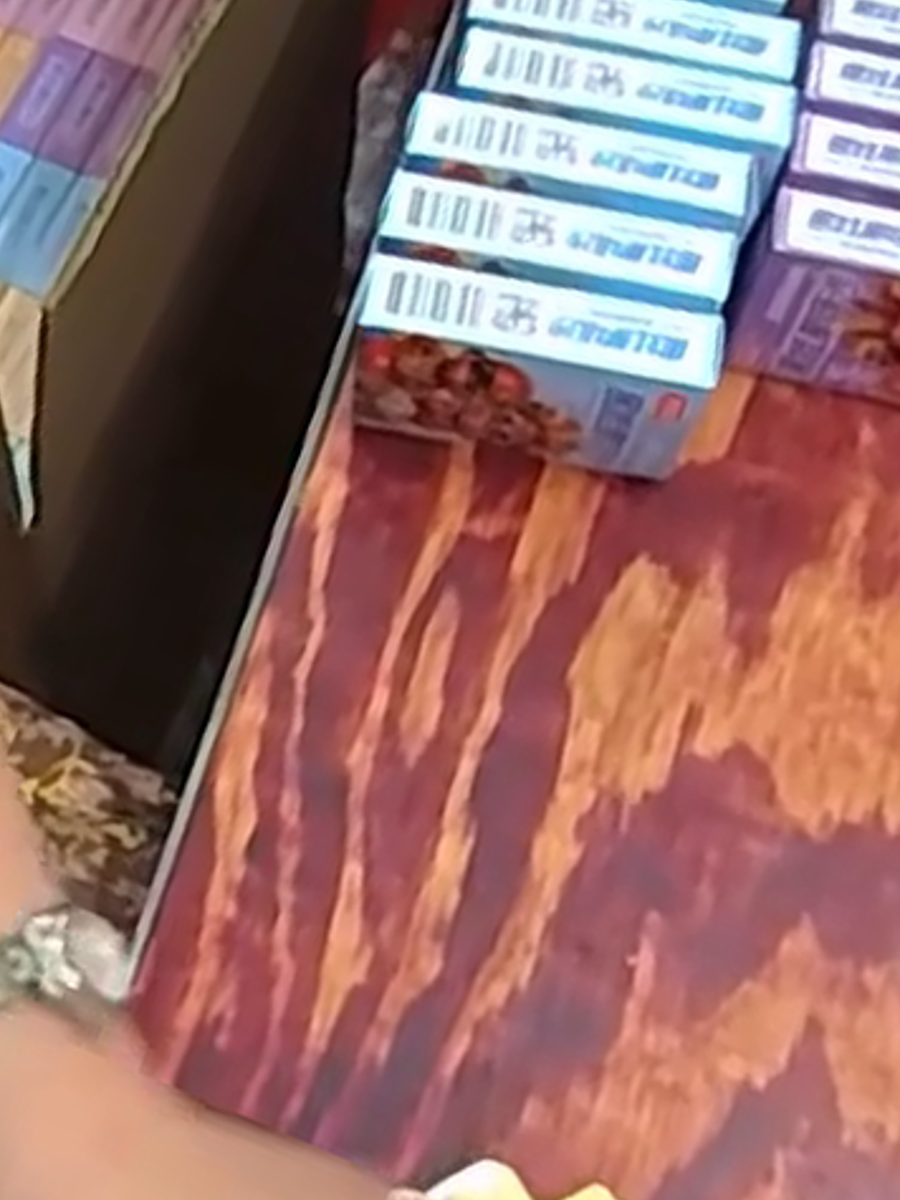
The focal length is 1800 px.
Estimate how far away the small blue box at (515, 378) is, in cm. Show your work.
Endpoints: (355, 336), (707, 402)
Real size ≈ 9.7 cm
Apparent size = sqrt((707 - 355)^2 + (402 - 336)^2) = 358 px
Distance from the camera = focal length * real size / apparent size = 1800 * 9.7 / 358 = 48.8 cm
